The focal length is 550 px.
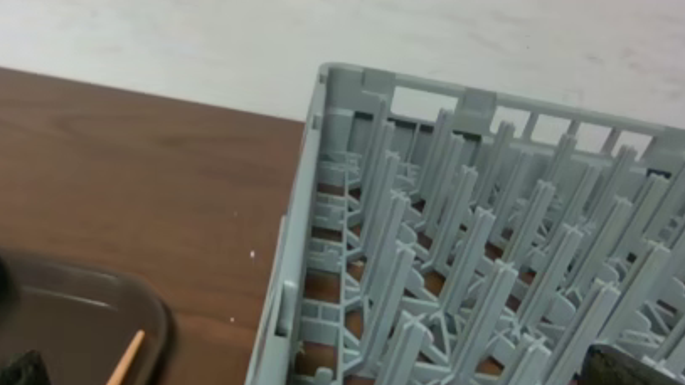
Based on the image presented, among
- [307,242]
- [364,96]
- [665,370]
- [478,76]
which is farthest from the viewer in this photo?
[478,76]

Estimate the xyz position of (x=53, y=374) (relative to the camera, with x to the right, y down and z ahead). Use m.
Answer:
(-0.149, 0.094, 0.269)

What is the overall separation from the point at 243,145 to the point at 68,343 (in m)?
0.288

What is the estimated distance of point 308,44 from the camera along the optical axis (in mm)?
576

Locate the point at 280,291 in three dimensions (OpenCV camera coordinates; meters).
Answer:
(-0.025, 0.039, 0.214)

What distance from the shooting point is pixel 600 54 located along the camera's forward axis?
58.2 cm

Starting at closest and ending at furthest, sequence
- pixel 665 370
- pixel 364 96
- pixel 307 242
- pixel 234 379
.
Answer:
pixel 307 242 → pixel 234 379 → pixel 665 370 → pixel 364 96

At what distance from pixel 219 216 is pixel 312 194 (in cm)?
15.8

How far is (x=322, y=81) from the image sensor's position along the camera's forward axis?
0.468 metres

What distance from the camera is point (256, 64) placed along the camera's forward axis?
58.6 cm

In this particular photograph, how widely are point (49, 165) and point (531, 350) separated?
0.391 metres

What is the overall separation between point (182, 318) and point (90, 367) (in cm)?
6.2

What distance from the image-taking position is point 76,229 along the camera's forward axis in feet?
1.226

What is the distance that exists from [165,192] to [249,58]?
210 millimetres

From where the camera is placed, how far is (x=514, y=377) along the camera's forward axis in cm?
24.3

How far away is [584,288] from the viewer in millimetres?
413

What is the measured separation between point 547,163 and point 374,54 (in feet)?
0.684

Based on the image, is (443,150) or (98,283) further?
(443,150)

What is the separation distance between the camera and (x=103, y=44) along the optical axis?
57.5 centimetres

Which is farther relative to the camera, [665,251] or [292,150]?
[292,150]

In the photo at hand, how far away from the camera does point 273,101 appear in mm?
606

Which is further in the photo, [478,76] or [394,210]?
[478,76]

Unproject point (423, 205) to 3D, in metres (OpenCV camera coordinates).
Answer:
(0.072, 0.012, 0.501)
